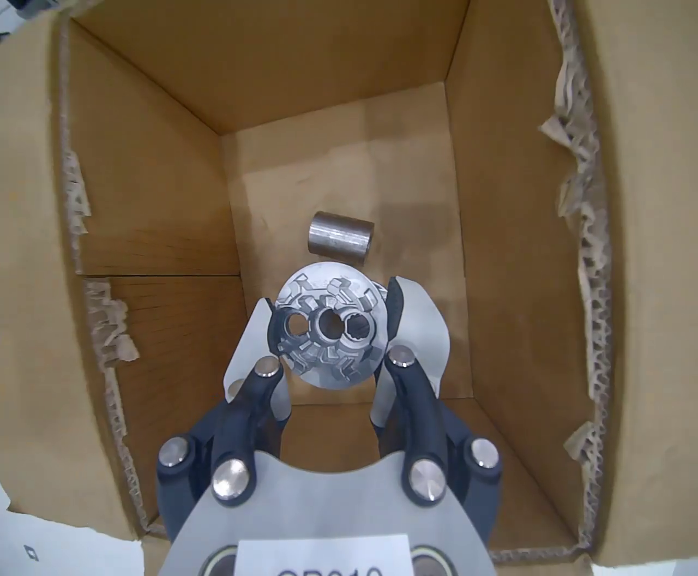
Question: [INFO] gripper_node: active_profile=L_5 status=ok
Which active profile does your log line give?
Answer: The active profile is L_5.

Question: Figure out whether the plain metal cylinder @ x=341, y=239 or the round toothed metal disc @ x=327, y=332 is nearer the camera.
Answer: the round toothed metal disc

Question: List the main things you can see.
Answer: Cardboard box, round metal part, metal cylinder, gripper

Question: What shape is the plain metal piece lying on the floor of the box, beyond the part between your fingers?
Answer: It is a short cylinder lying on its side.

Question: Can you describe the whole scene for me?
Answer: I'm looking down into an open cardboard box with torn edges. My two gripper fingers are on either side of a round metal part with holes and raised shapes on its face. A plain metal cylinder lies on the box floor just beyond it.

